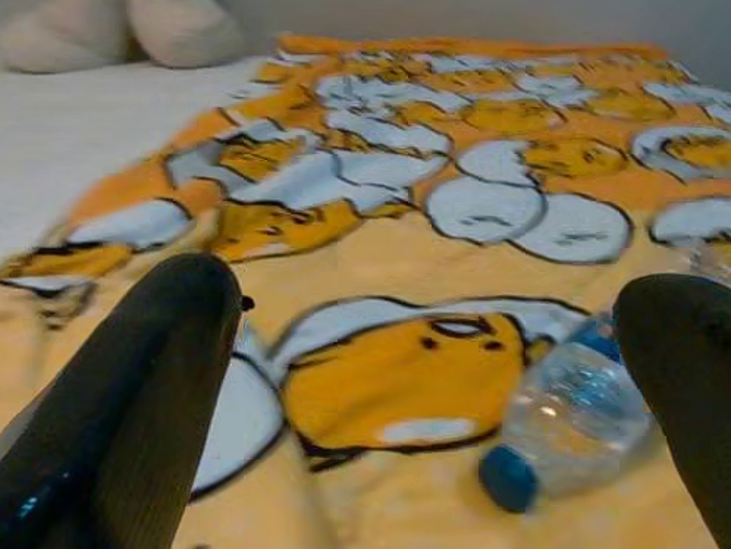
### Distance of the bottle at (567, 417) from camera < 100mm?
nope

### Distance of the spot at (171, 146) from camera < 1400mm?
yep

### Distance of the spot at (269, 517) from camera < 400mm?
yep

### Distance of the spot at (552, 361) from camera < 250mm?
nope

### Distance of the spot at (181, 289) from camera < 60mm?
nope

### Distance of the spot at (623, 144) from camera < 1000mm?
yep

